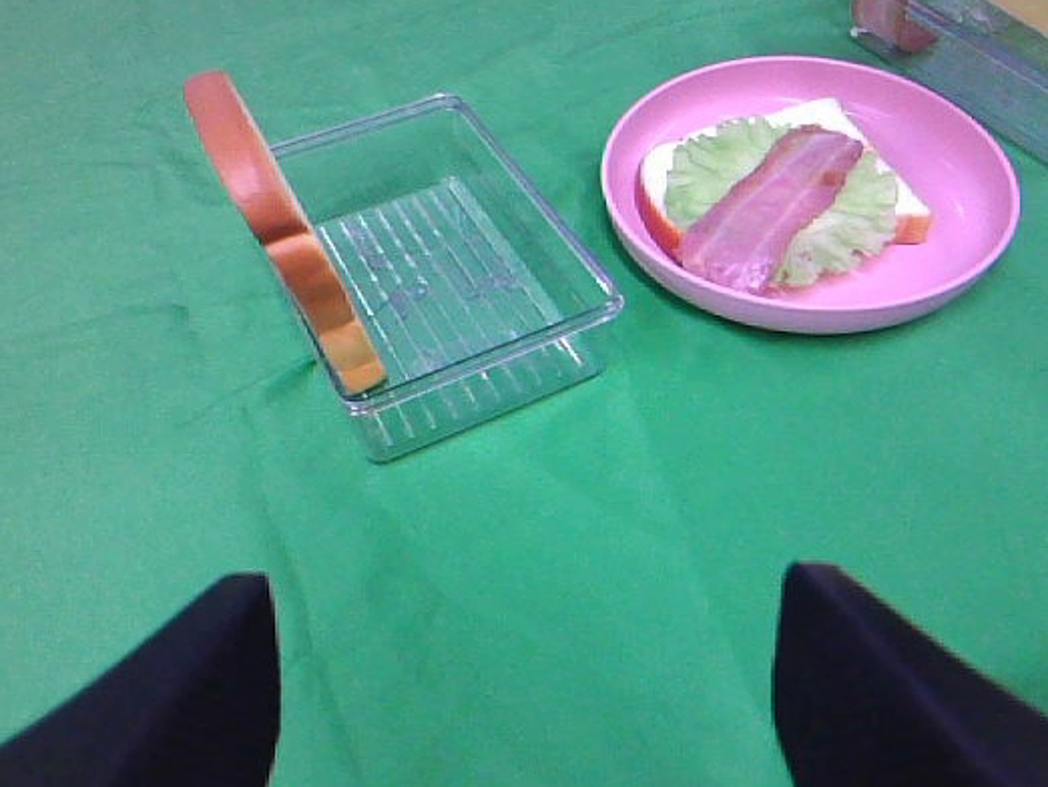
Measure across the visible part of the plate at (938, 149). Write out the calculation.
True size ≈ 20.8 cm
Opposite edges: (603, 194), (1018, 194)
Size in the image = 1018 - 603 = 415 px
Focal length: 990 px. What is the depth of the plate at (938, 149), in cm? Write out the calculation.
Distance from the camera = focal length × true size / size in the image = 990 × 20.8 / 415 = 49.6 cm
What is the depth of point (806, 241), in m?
0.484
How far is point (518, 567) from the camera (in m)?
0.407
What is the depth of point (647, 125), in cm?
56.3
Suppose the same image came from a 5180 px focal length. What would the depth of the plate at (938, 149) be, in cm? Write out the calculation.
Distance from the camera = focal length × true size / size in the image = 5180 × 20.8 / 415 = 259.6 cm
